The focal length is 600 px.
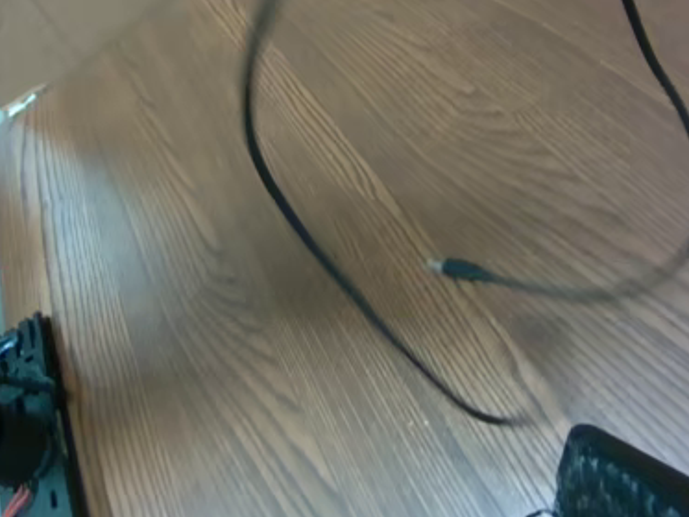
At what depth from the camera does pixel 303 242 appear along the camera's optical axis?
55.2cm

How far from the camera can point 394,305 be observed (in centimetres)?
49.5

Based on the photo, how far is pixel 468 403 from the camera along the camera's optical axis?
441 mm

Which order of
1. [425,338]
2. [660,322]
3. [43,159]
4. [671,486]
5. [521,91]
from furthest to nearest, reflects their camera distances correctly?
[43,159] > [521,91] > [425,338] > [660,322] > [671,486]

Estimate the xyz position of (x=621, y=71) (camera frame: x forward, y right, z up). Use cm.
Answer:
(53.2, 23.2, 16.0)

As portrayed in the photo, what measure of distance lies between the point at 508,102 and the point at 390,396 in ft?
0.932

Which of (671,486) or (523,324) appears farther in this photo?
(523,324)

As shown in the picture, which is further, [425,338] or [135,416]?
[135,416]

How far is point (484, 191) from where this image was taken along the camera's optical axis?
20.38 inches

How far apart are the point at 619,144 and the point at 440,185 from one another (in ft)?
0.462

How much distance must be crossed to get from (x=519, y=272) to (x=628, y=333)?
0.273 ft

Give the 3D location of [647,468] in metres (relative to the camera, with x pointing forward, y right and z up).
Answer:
(0.083, 0.038, -0.027)

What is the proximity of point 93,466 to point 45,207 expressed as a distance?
1.140 feet

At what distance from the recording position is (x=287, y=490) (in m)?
0.450

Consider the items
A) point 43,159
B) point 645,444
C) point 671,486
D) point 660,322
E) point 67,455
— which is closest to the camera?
point 671,486

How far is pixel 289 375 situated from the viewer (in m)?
0.494

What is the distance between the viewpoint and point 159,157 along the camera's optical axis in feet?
2.223

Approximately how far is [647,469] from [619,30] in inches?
22.09

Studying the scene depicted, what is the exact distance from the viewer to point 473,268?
48.8cm

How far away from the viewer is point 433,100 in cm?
58.2

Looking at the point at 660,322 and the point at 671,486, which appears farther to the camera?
the point at 660,322

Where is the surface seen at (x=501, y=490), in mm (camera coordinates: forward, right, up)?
(409, 100, -150)

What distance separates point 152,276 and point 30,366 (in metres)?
0.146
